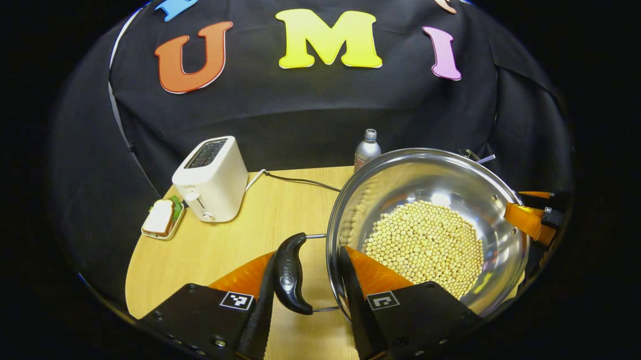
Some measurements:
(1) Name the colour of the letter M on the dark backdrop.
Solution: Bright yellow
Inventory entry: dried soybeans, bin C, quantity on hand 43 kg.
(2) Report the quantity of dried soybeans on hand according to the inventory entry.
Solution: The inventory entry lists 43 kg of dried soybeans on hand.
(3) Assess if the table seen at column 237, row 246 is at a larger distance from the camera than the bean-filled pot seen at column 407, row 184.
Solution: Yes.
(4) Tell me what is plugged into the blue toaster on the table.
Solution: The toaster on the table is white, not blue, and nothing can be seen plugged into it.
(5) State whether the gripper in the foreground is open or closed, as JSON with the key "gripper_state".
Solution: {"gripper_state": "open"}
